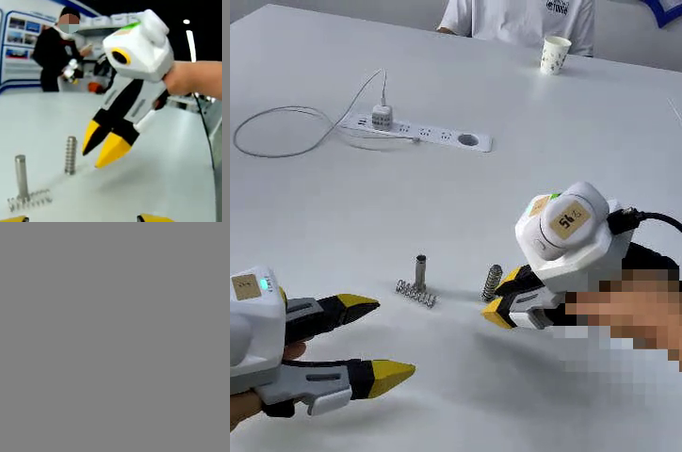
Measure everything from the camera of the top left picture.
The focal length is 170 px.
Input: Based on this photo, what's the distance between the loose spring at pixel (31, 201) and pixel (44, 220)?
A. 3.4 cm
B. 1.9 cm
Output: A. 3.4 cm
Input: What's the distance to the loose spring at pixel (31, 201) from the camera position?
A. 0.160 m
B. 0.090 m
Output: A. 0.160 m
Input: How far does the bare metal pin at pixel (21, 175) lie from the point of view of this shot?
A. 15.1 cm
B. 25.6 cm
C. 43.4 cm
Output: A. 15.1 cm
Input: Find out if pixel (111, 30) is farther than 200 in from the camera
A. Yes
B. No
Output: B. No
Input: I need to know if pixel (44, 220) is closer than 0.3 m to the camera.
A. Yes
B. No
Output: A. Yes
